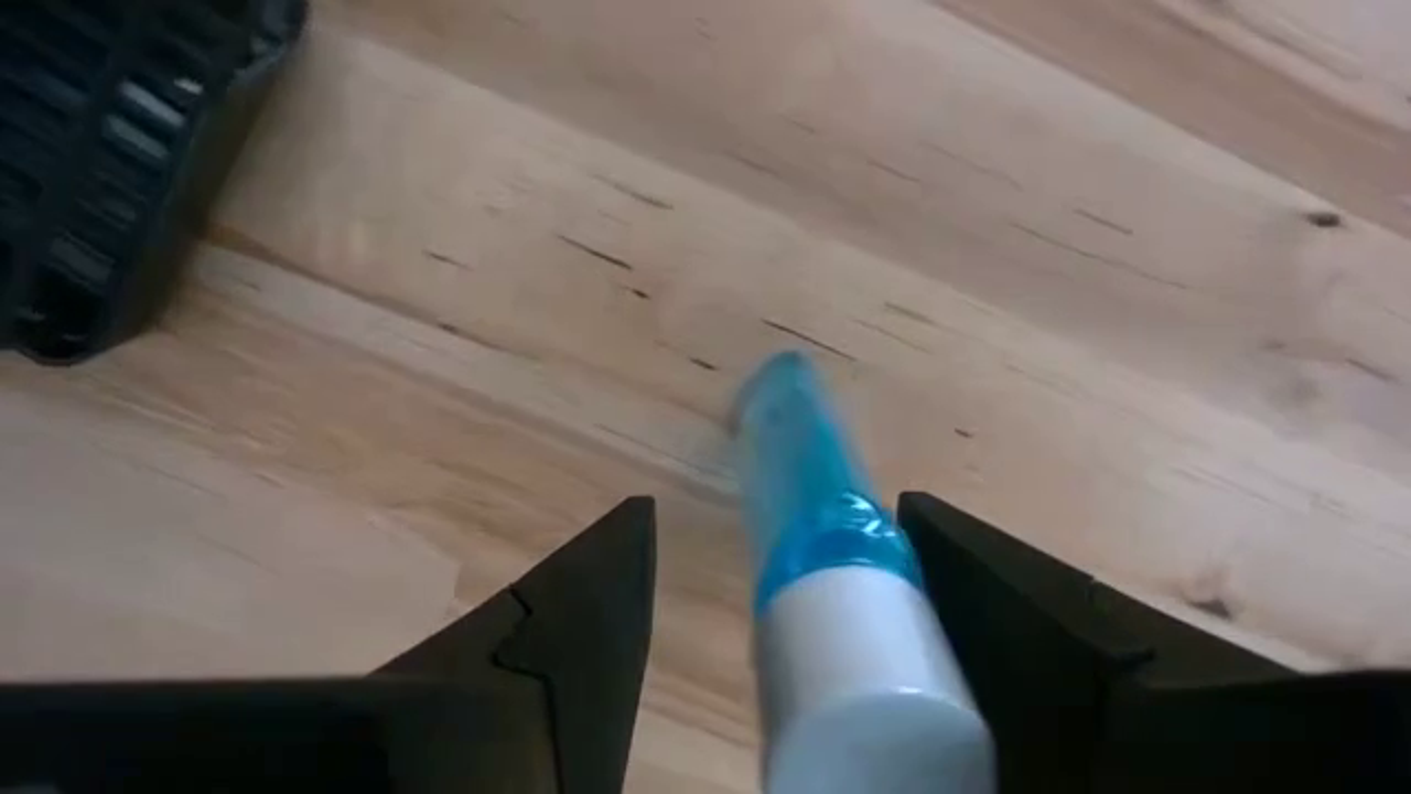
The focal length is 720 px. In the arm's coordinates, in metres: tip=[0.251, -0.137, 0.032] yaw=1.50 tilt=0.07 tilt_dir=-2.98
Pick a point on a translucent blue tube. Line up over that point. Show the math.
Translucent blue tube: pixel (821, 521)
Where the gripper would land: (789, 518)
Error right in the image ≈ 0.002 m
Error up in the image ≈ 0.010 m
Image right, in the arm's axes = (cos(yaw), sin(yaw)) = (cos(1.50), sin(1.50)) = (0.071, 0.997)
Image up, in the arm's axes = (-sin(yaw), cos(yaw)) = (-0.997, 0.071)
Move = error right * image right + error up * image up = 0.002 * (0.071, 0.997) + 0.010 * (-0.997, 0.071) = (-0.010, 0.003) m
Goal = tip + move = (0.251, -0.137) + (-0.010, 0.003) = (0.241, -0.134) m
Distance to move = sqrt((-0.010)^2 + 0.003^2) = 0.010 m
Lined up to begin with (within 0.02 m)? 0.010 < 0.02, so yes
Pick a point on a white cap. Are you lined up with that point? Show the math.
White cap: pixel (874, 726)
Where the gripper would land: (789, 518)
Error right in the image ≈ 0.005 m
Error up in the image ≈ 0.003 m
Image right, in the arm's axes = (cos(yaw), sin(yaw)) = (cos(1.50), sin(1.50)) = (0.071, 0.997)
Image up, in the arm's axes = (-sin(yaw), cos(yaw)) = (-0.997, 0.071)
Move = error right * image right + error up * image up = 0.005 * (0.071, 0.997) + 0.003 * (-0.997, 0.071) = (-0.003, 0.005) m
Goal = tip + move = (0.251, -0.137) + (-0.003, 0.005) = (0.248, -0.132) m
Distance to move = sqrt((-0.003)^2 + 0.005^2) = 0.006 m
Lined up (within 0.02 m)? 0.006 < 0.02, so yes
